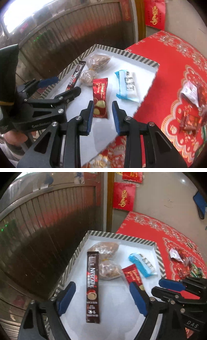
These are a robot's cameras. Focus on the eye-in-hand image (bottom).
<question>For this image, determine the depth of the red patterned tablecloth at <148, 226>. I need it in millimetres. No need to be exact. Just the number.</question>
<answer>363</answer>
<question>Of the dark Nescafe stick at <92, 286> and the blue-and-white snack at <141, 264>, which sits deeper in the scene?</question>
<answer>blue-and-white snack</answer>
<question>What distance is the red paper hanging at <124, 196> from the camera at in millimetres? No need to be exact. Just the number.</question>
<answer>463</answer>
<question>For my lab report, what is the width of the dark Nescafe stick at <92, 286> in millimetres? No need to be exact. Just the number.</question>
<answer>22</answer>
